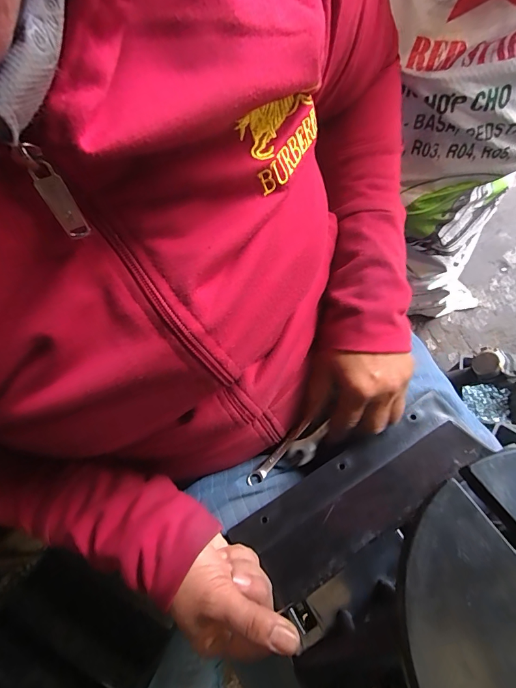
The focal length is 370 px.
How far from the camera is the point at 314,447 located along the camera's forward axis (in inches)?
14.17

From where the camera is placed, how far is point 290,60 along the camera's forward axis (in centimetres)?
15.4

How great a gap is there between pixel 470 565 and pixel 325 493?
219 mm

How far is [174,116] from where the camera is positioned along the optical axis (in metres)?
0.138

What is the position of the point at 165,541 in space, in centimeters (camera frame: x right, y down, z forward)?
(-6.6, 14.2, 26.3)

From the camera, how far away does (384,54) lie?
30.7 cm

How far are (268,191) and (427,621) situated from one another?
19.3 centimetres

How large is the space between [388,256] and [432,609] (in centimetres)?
25.8

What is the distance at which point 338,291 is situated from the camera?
31.5 centimetres

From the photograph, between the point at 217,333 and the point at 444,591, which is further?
the point at 217,333

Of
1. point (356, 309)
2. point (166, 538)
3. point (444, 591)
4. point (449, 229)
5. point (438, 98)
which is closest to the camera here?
point (444, 591)

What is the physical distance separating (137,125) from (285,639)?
291mm

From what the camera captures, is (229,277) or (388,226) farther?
(388,226)

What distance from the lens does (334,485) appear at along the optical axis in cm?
33.9

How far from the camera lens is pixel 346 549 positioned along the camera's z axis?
0.982ft

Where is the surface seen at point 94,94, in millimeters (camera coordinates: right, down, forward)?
(-55, -85, 125)

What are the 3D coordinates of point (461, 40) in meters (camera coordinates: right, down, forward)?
(0.191, -0.285, 0.346)

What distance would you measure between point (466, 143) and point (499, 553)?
473 mm

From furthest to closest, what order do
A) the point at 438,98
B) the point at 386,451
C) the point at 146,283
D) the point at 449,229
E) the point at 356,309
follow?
the point at 449,229, the point at 438,98, the point at 386,451, the point at 356,309, the point at 146,283

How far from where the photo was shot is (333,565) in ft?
0.957

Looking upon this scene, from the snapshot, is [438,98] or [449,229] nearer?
[438,98]

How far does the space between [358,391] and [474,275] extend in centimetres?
82.0

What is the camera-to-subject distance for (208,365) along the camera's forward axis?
197mm
